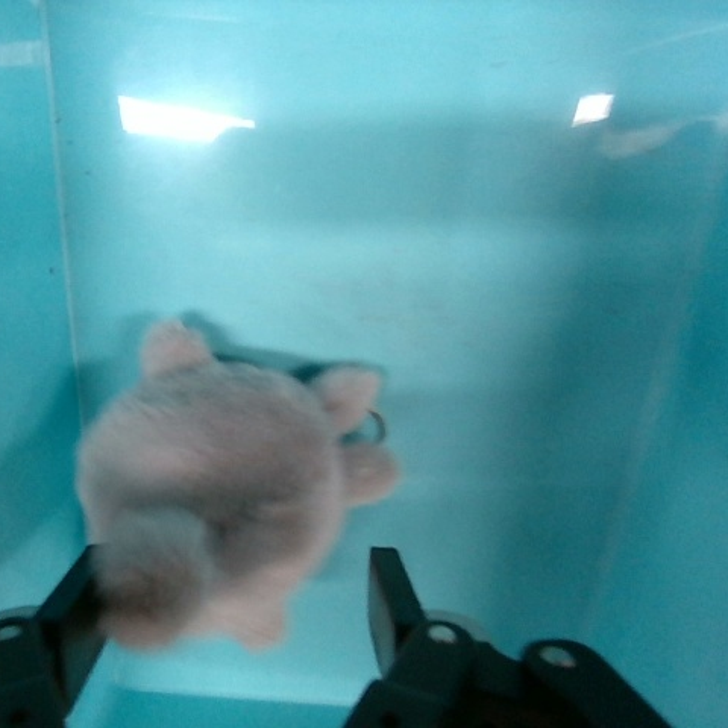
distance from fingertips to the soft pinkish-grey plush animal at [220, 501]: 2.6 centimetres
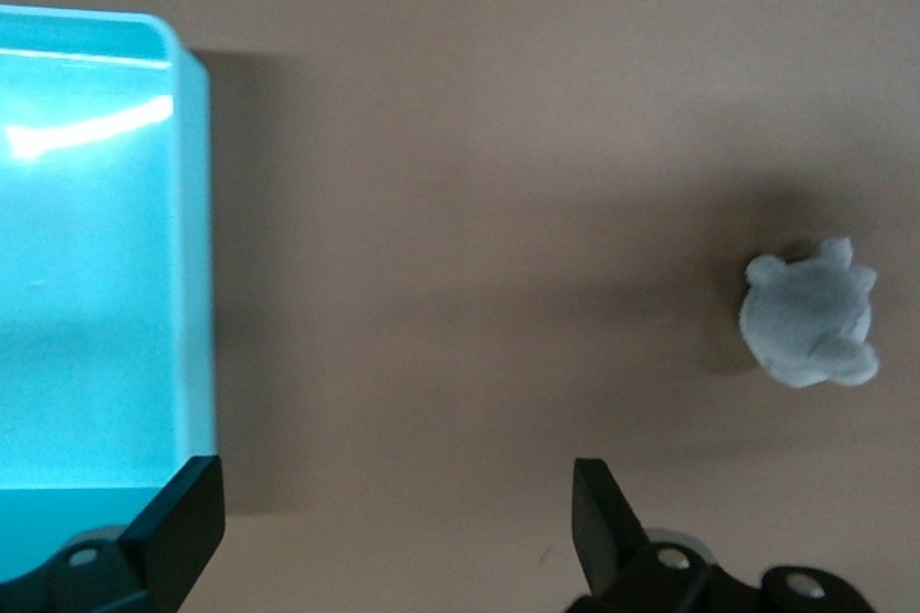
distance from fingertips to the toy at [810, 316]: 35.3 centimetres
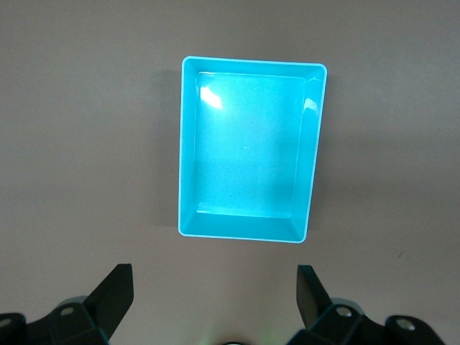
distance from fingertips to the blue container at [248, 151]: 44.5 centimetres
